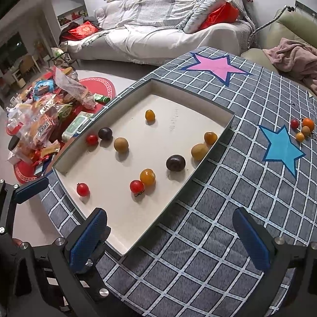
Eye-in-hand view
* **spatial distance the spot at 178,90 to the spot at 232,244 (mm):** 301
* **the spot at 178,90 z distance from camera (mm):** 293
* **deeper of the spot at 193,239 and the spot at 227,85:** spot at 227,85
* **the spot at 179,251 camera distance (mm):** 175
